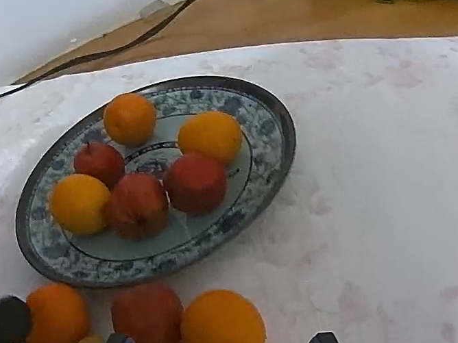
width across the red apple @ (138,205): 3.2 cm
